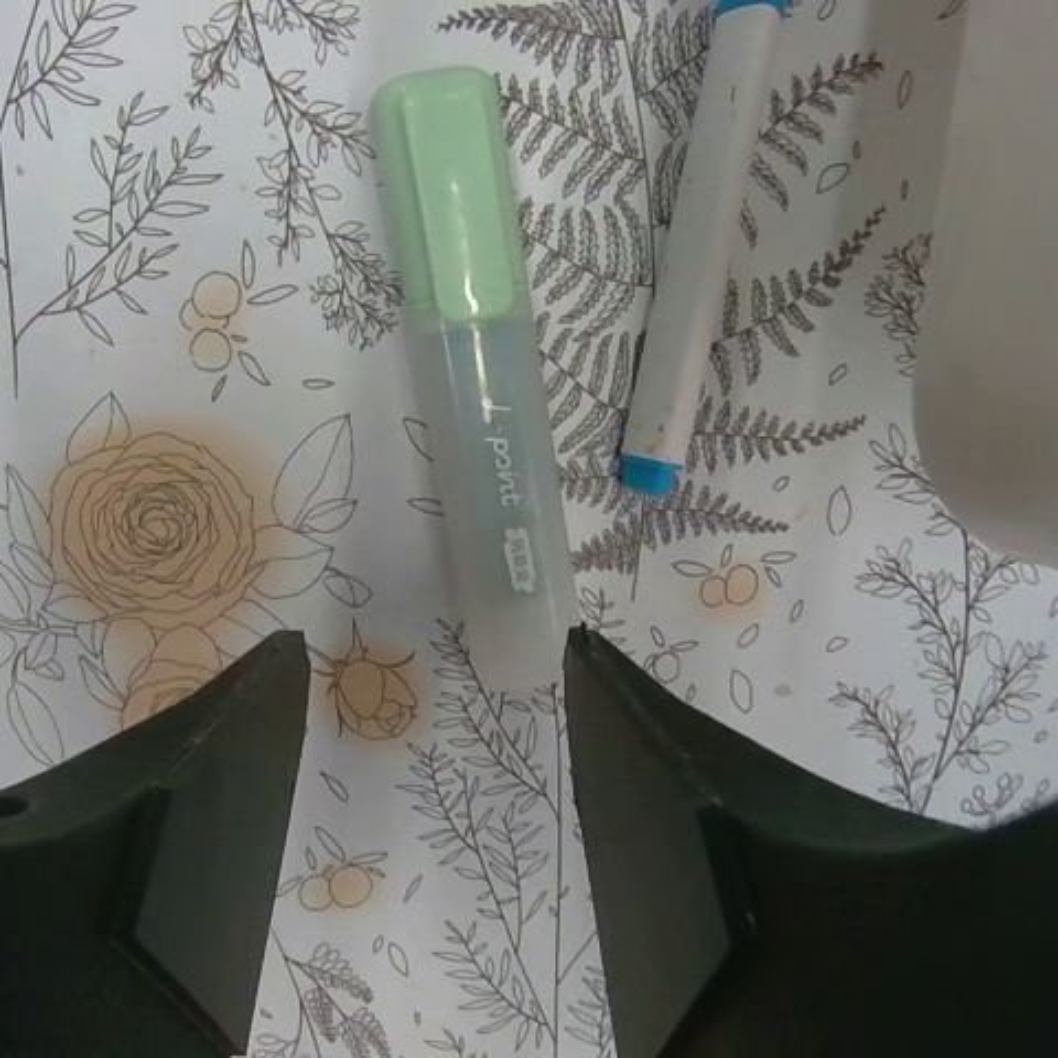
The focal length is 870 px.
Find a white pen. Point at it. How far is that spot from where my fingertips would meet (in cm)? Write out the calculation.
Where the fingertips would meet: at (433, 650), depth ~ 14.9 cm
White pen: at (732, 104), depth ~ 16.4 cm
Ahead = object depth - fingertip depth = 16.4 - 14.9 = 1.5 cm
Right of the fingertips ~ 5.7 cm
Down from the fingertips ~ -10.2 cm
Straight-line distance = sqrt(ahead**2 + right**2 + down**2) = sqrt(1.5**2 + 5.7**2 + (-10.2)**2) = 11.8 cm
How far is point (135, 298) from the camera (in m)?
0.166
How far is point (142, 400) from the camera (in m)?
0.170
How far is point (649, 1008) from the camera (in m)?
0.088
